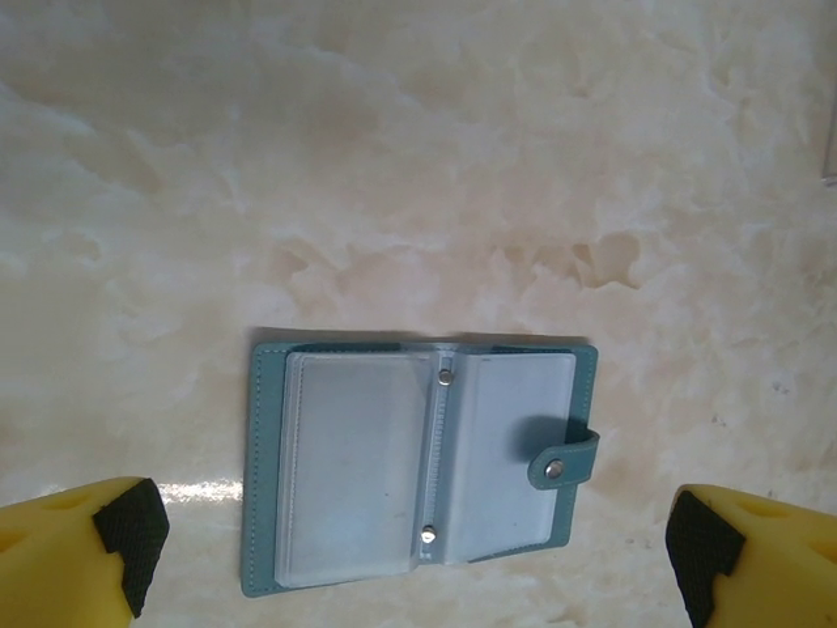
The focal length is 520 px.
Query: the card holder at [268, 472] how wide
Use a full sentence.
Result: The card holder at [268, 472] measures 100 mm across.
Query: Let me know the depth of the card holder at [268, 472]. Use a full sentence.
Result: The distance from the camera to the card holder at [268, 472] is 195 mm.
